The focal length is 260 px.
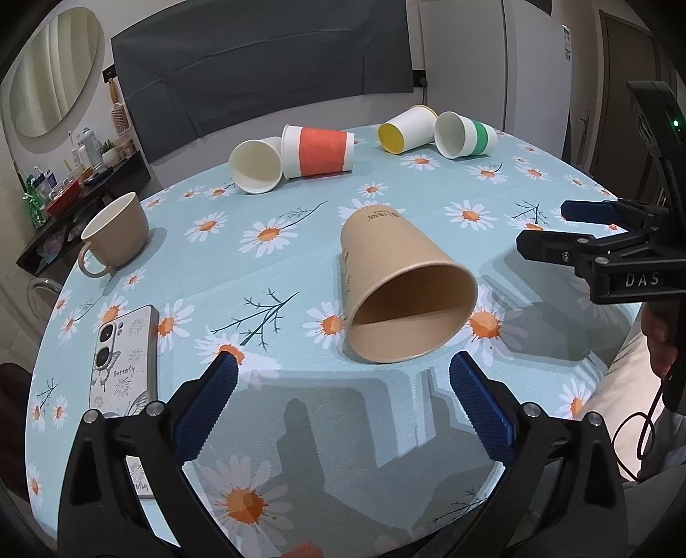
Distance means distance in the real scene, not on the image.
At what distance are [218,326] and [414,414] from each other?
0.484 feet

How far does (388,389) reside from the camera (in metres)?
0.14

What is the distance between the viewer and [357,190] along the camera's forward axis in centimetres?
29.6

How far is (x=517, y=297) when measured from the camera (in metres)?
0.17

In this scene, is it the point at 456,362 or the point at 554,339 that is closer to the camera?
the point at 456,362

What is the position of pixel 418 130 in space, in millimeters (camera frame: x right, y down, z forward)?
(117, -228, 346)

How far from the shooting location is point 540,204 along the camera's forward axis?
251 mm

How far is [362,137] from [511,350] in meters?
0.45

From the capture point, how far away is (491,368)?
13.5 centimetres

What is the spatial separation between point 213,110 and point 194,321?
92.2cm

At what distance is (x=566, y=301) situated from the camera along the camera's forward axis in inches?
6.12

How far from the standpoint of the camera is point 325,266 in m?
0.21

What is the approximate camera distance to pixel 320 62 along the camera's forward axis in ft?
2.45

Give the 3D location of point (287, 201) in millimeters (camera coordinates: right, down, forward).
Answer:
(-65, -93, 299)

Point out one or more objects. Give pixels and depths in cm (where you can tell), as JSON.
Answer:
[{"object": "brown paper cup", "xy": [399, 283]}, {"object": "beige mug", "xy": [116, 234]}, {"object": "daisy tablecloth", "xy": [279, 301], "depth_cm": 19.2}, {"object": "phone", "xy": [122, 356], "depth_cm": 15.0}]

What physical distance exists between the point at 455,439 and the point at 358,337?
80 mm

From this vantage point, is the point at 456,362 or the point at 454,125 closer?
the point at 456,362

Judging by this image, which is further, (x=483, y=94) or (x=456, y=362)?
(x=483, y=94)
